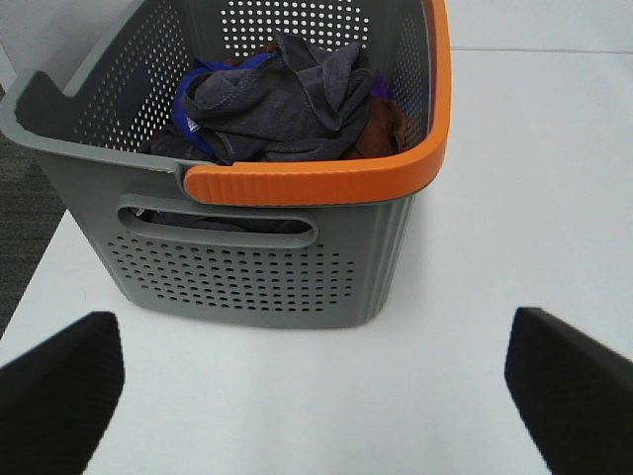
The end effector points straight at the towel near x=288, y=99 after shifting 0.017 meters to the left and 0.019 meters up.
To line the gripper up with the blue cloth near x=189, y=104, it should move 0.099 meters to the left and 0.015 meters up.
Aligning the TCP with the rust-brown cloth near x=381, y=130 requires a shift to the right.
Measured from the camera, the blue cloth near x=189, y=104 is 0.404 meters away.
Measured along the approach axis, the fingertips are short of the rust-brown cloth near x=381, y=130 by 0.347 meters.
